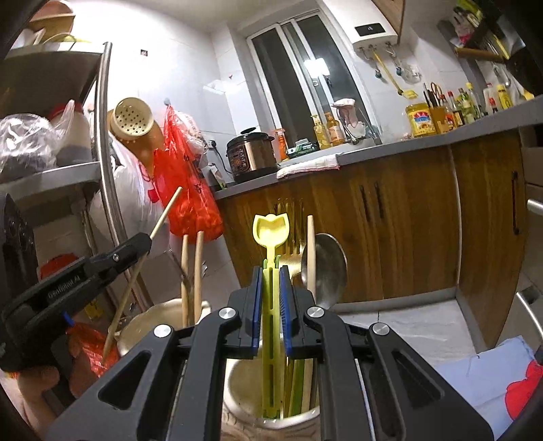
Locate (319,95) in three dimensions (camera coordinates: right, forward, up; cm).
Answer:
(39.2, 135.8, 97.9)

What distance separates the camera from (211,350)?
57mm

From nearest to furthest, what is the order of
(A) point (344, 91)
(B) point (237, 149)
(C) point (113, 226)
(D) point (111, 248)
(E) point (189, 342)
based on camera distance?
(E) point (189, 342)
(C) point (113, 226)
(D) point (111, 248)
(B) point (237, 149)
(A) point (344, 91)

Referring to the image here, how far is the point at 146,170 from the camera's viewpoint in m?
0.691

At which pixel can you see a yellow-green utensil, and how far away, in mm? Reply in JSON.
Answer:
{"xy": [270, 233], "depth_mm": 148}

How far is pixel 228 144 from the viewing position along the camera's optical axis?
1112mm

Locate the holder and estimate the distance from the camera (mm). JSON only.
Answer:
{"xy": [237, 379], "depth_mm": 107}

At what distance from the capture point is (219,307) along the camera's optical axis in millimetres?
1022

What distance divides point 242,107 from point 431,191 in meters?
1.306

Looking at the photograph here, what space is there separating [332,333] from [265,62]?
6.506 feet

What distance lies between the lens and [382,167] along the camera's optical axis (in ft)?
2.346

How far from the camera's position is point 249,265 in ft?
3.696

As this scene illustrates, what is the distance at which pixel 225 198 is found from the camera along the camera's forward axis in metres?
1.074

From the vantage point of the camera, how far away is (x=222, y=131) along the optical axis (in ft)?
4.245

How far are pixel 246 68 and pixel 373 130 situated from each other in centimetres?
108.8

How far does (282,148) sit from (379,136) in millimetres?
718

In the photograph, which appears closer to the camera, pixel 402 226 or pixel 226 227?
pixel 402 226

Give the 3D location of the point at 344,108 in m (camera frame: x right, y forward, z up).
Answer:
(0.421, 0.983, 0.632)

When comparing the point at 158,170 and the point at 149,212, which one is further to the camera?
the point at 158,170
